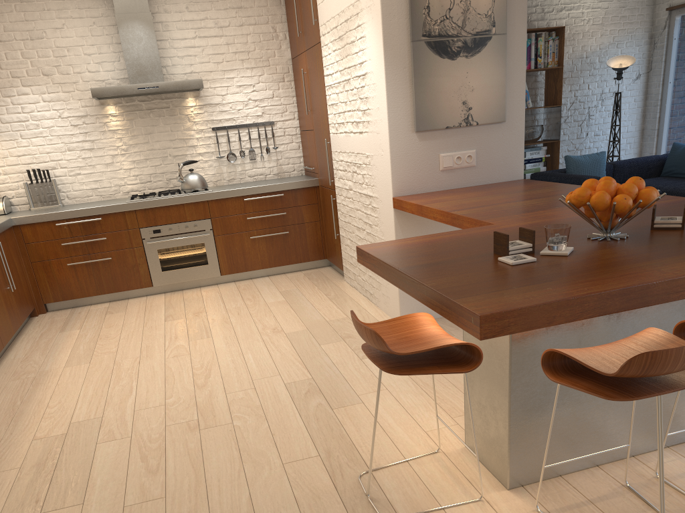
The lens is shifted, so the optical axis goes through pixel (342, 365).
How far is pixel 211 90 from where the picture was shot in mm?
5855

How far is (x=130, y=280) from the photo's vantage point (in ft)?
18.7

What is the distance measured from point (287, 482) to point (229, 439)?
1.80 feet

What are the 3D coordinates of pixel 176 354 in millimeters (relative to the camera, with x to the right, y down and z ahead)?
(-1189, -77, 4189)

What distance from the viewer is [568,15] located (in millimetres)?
7176

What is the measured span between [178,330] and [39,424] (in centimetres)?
156

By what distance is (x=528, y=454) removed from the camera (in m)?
2.31

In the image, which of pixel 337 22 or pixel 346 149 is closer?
pixel 337 22

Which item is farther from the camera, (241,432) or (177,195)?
(177,195)

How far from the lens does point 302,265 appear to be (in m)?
6.18

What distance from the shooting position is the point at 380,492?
241 cm

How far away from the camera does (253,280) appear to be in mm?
5987

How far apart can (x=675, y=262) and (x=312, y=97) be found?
14.5 feet

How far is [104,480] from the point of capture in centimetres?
271

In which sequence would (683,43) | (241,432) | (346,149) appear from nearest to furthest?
(241,432) < (346,149) < (683,43)

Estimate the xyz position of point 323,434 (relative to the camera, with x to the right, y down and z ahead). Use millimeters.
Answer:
(-95, 347, 2910)

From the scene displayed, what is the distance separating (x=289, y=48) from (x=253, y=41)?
0.37m

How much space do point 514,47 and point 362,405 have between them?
102 inches

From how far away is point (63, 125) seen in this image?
18.4 feet

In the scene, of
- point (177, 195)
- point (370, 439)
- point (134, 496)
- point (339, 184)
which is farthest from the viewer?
point (177, 195)

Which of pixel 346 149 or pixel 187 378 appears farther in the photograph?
pixel 346 149

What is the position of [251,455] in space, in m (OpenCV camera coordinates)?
(-0.44, 0.43, 2.79)

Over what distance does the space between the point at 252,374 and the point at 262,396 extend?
358 millimetres
